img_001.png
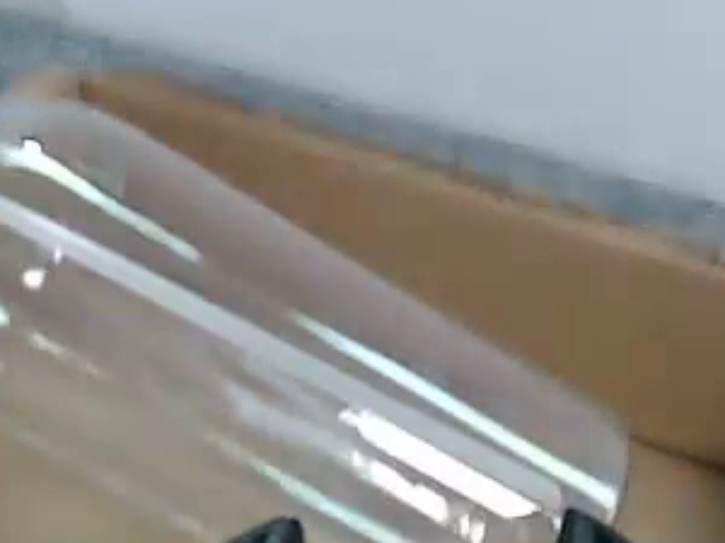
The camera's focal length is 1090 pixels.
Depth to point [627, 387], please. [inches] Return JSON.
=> {"answer_in": 7.5}
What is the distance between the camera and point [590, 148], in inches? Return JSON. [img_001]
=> {"answer_in": 10.6}
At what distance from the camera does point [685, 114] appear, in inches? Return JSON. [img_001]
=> {"answer_in": 10.1}
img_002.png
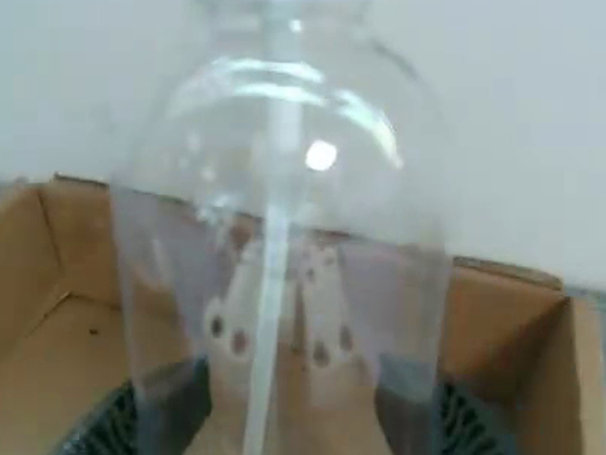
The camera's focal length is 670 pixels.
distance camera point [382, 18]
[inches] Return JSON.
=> {"answer_in": 7.9}
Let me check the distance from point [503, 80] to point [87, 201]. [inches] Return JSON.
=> {"answer_in": 4.9}
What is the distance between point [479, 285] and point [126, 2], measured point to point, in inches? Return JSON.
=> {"answer_in": 5.7}
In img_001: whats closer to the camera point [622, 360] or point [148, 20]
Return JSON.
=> {"answer": "point [622, 360]"}
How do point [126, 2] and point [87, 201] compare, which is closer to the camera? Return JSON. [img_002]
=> {"answer": "point [87, 201]"}
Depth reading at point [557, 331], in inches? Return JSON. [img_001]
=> {"answer_in": 7.4}
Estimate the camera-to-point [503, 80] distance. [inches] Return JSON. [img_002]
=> {"answer_in": 7.9}
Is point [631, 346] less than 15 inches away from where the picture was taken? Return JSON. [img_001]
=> {"answer": true}
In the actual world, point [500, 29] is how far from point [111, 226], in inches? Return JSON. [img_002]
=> {"answer_in": 4.9}
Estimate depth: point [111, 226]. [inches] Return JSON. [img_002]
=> {"answer_in": 7.5}
